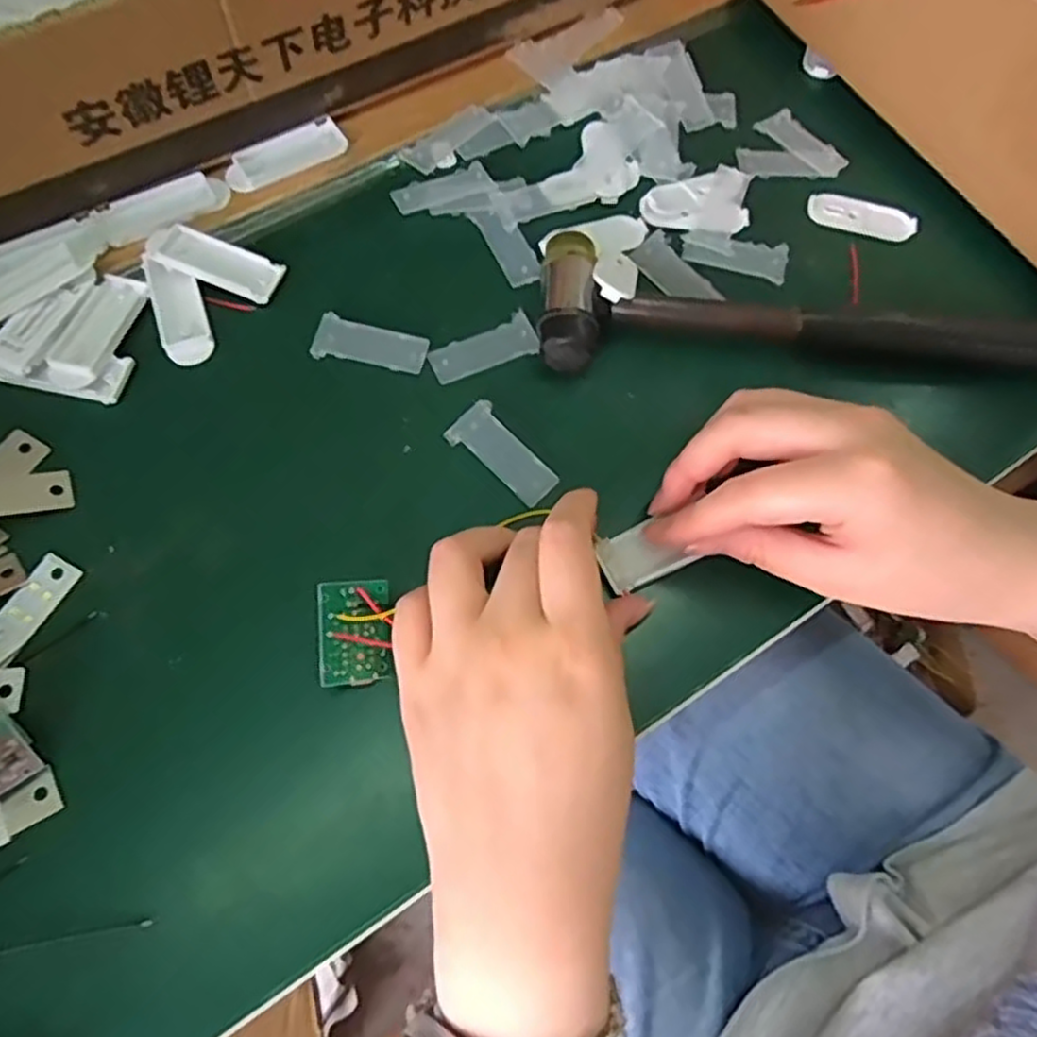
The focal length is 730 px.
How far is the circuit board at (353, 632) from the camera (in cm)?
25.7
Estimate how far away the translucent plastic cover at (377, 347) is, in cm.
31.4
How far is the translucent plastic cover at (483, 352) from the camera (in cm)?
31.6
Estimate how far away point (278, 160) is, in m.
0.339
